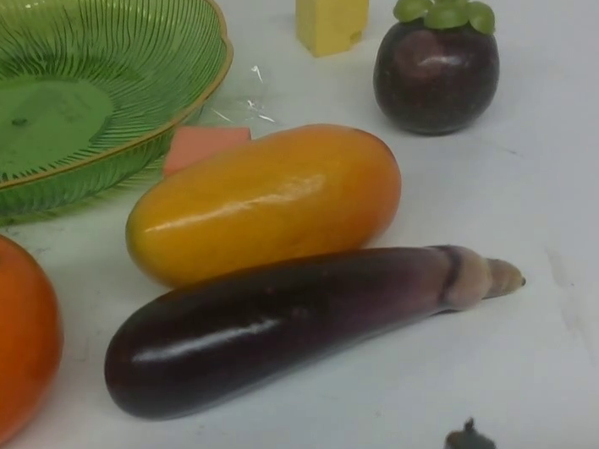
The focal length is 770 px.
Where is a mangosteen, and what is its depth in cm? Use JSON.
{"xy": [435, 69], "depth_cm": 36.6}
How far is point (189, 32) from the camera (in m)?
0.44
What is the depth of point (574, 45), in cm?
46.2
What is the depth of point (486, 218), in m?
0.35
